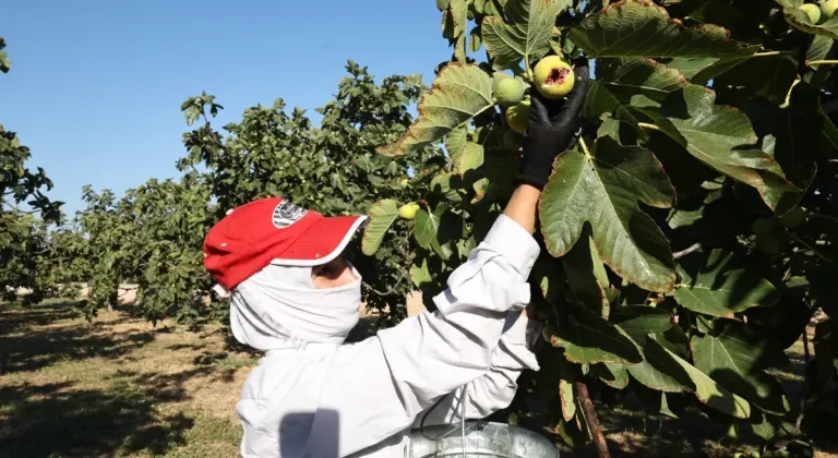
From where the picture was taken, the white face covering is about 156 centimetres away.
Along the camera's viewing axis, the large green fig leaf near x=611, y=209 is 115 centimetres out.
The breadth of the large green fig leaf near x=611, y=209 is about 21 centimetres.
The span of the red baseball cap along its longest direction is 28 centimetres.
